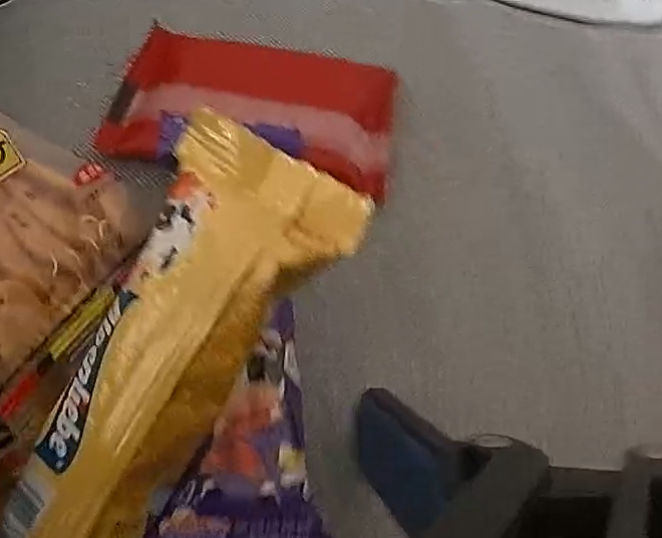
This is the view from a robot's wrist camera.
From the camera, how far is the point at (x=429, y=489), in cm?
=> 11.4 centimeters.
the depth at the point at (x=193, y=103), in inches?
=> 8.2 inches.
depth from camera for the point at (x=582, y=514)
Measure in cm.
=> 9.4 centimeters.
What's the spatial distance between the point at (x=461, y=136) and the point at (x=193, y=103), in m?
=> 0.084 meters.
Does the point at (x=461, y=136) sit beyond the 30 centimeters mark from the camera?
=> No.
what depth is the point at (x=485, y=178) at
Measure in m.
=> 0.221 meters.
